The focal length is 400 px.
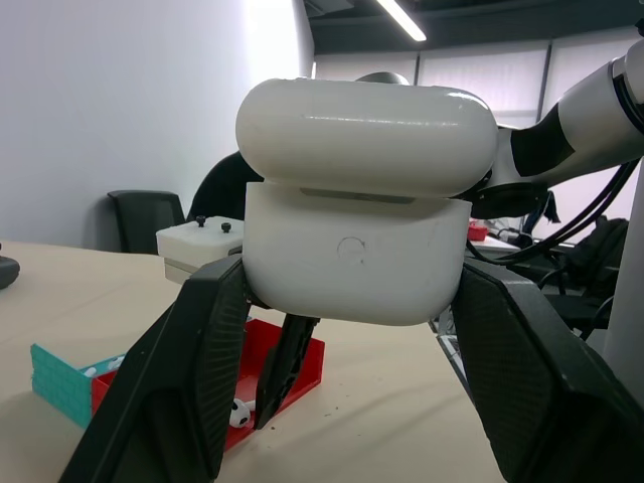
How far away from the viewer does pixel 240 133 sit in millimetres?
75

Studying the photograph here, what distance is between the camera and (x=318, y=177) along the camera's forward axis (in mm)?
77

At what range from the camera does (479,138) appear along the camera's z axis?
71 millimetres

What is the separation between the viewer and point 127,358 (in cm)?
6.4

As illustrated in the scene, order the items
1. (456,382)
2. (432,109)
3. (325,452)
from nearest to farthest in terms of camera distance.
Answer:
(432,109)
(325,452)
(456,382)

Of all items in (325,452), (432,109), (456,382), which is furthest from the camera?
(456,382)

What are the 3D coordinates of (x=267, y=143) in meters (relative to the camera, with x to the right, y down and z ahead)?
(-0.010, -0.018, 0.074)

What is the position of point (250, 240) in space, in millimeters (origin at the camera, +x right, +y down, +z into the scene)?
(-16, 0, 89)

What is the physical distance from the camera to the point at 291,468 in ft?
0.77

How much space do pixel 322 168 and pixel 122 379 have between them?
49 mm

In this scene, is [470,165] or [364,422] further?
[364,422]

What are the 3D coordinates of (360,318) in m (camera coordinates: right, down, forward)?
(0.009, 0.017, 0.088)

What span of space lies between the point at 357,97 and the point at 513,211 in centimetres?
32.2

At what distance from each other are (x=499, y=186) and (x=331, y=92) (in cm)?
29.2

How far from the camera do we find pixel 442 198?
82 mm

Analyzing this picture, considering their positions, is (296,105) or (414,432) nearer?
(296,105)

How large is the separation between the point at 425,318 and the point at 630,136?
0.28m

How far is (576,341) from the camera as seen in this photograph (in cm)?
6.0

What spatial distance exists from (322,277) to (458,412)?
0.939 ft

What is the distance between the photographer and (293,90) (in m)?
0.07

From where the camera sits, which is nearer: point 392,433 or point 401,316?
point 401,316

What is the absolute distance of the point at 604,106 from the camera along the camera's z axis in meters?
0.27

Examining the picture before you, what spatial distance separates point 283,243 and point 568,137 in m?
0.29
